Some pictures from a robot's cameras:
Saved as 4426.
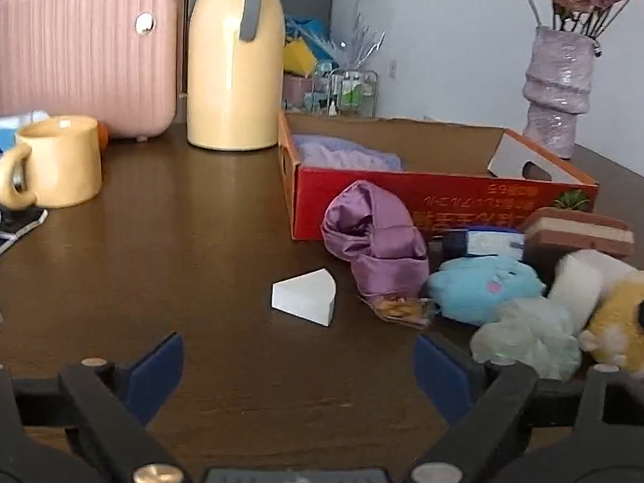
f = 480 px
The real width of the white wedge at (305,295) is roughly 42 millimetres.
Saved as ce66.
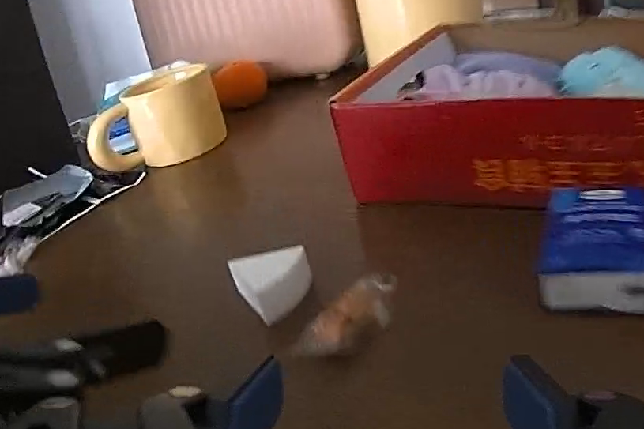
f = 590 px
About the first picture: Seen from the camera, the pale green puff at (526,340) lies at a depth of 249 millimetres.
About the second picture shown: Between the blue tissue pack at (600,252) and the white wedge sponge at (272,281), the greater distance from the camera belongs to the white wedge sponge.
